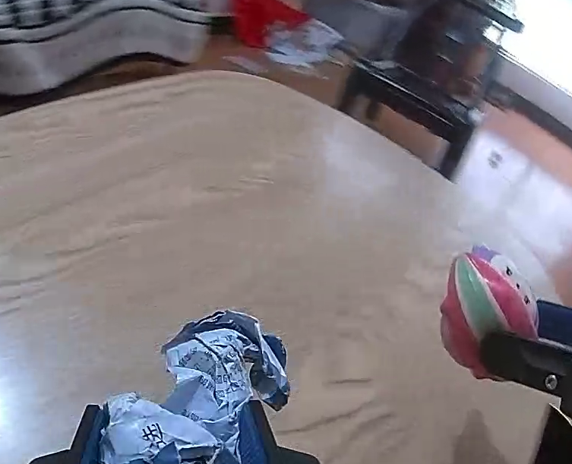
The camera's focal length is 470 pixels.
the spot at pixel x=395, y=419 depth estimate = 10.4 inches
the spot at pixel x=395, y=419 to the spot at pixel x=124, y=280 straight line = 7.5 inches
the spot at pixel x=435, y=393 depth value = 11.4 inches
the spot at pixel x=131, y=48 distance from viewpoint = 35.4 inches
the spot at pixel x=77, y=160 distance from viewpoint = 14.4 inches
